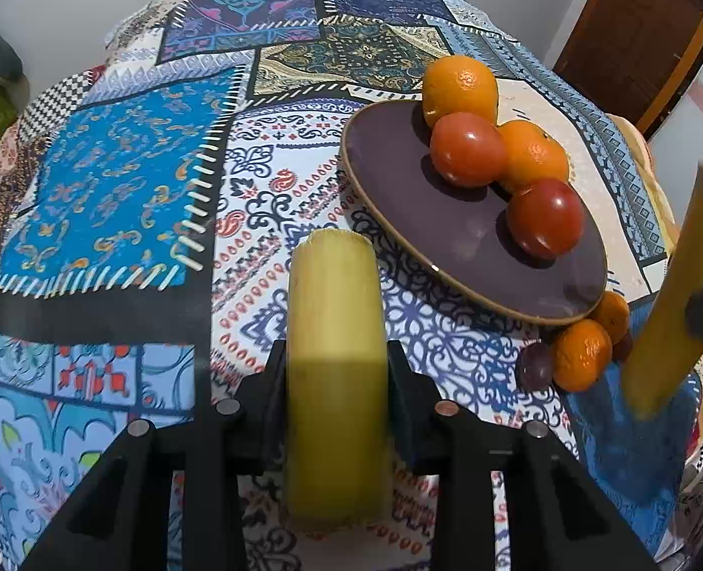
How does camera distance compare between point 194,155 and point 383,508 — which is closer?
point 383,508

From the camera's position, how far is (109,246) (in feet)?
0.417

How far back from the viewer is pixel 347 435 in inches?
3.34

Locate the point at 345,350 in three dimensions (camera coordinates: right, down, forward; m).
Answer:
(-0.002, 0.020, 0.096)

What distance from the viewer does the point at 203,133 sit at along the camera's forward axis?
17.3 centimetres

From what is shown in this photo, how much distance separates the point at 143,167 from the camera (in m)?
0.155

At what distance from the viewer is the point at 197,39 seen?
0.242 m

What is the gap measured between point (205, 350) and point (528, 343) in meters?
0.153

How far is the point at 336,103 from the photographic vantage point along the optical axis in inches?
7.56

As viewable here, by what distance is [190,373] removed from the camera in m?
0.109

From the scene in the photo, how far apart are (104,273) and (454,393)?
17.6 cm

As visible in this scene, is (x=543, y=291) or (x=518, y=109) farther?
(x=518, y=109)

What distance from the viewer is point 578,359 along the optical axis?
0.111 m

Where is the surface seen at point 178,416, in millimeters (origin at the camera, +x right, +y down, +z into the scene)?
(-67, 52, 99)

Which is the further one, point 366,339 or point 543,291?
point 543,291

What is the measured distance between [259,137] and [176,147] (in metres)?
0.059

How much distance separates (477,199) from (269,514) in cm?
19.6

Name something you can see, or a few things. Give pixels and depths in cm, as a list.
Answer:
- patterned tabletop (113, 188): 14.4 cm
- purple plate (468, 228): 16.3 cm
